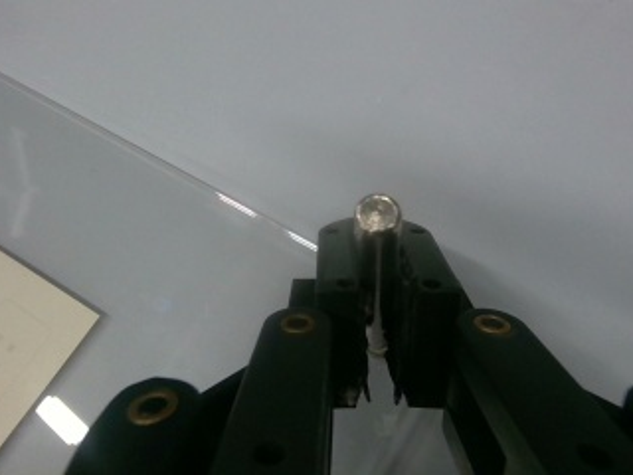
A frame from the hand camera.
[request] Range to point (471, 129)?
[reply] 143 mm.
[request] As seen in the photo, which lies farther from the camera: point (544, 72) or point (495, 315)?
[reply] Point (544, 72).
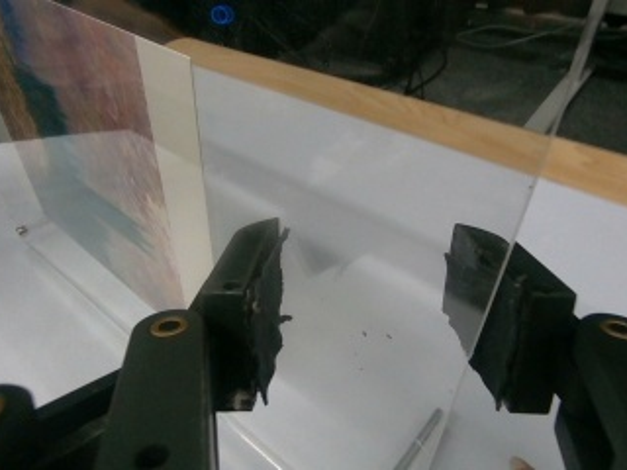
[request] Range to point (537, 206)?
[reply] 301 mm.
[request] As seen in the photo, which lies farther from the camera: point (590, 104) or point (165, 335)?
[reply] Point (590, 104).
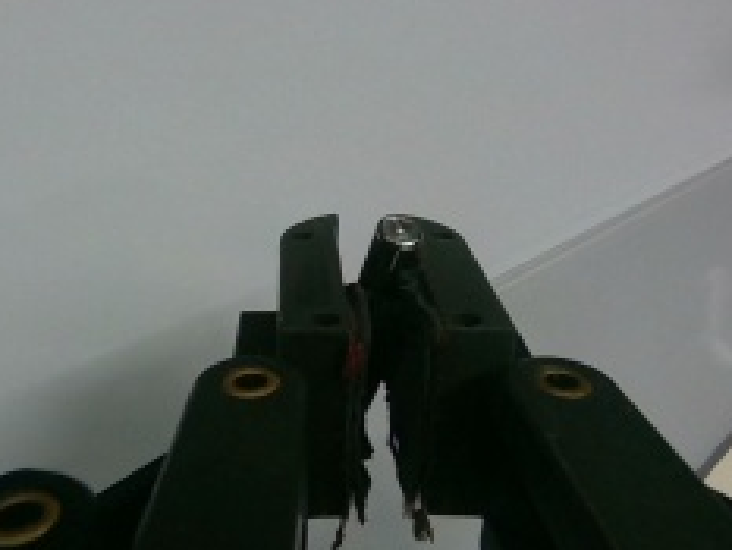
[request] Range to point (545, 121)?
[reply] 237 mm.
[request] As seen in the photo, which lies farther from the camera: point (375, 372) or point (548, 259)?
[reply] Point (548, 259).
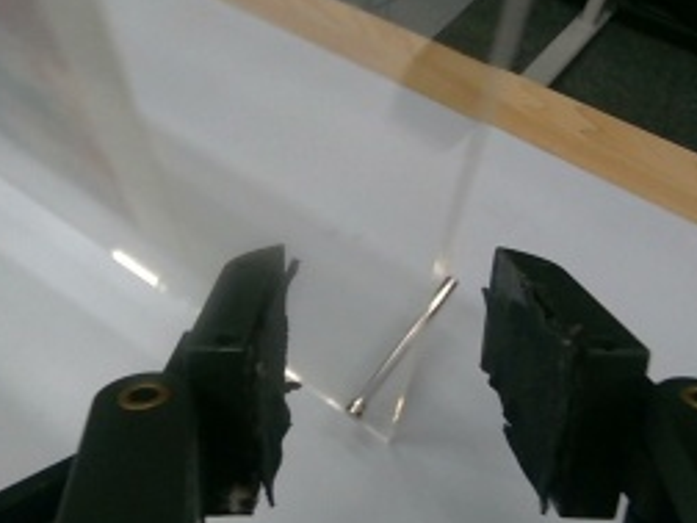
[request] Range to point (396, 159)?
[reply] 328 mm.
[request] As seen in the photo, which lies farther from the camera: point (596, 20) or point (26, 455)?
[reply] Point (596, 20).
